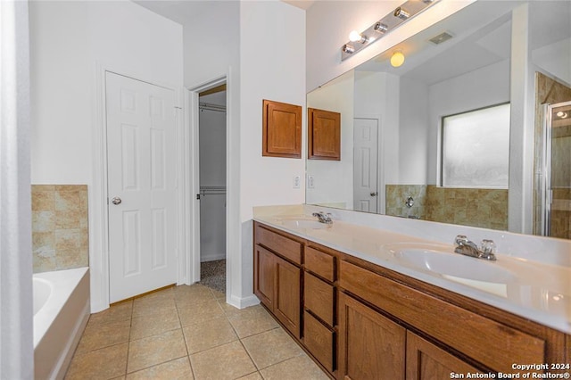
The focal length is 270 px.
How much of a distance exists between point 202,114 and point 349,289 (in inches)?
123

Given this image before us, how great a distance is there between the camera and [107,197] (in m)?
2.26

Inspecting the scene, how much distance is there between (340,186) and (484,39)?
1.24 meters

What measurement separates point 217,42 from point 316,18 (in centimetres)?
91

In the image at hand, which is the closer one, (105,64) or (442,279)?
(442,279)

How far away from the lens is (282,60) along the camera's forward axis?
239 centimetres

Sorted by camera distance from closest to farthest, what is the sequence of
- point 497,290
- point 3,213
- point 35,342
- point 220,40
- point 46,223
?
point 3,213
point 497,290
point 35,342
point 46,223
point 220,40

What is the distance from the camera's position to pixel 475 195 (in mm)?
1236

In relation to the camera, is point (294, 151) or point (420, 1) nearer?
point (420, 1)

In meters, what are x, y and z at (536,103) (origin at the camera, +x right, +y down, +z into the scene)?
(0.99, -0.34, 1.05)

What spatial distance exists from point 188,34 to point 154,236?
203 centimetres

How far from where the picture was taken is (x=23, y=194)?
572mm

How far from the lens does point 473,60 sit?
125cm

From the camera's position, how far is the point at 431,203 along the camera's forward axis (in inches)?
55.3

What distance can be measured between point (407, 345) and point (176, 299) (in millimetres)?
2106

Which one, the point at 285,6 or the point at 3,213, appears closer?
the point at 3,213

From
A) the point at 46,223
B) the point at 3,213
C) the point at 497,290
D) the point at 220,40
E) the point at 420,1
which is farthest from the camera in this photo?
the point at 220,40

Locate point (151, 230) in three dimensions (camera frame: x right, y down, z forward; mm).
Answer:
(-1288, 390, 2545)

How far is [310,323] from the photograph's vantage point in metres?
1.50

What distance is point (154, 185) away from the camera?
2.55m

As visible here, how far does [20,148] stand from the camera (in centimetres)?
56

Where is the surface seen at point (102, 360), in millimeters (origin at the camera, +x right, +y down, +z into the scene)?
(-1097, 1022, 1587)

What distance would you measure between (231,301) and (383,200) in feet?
5.10
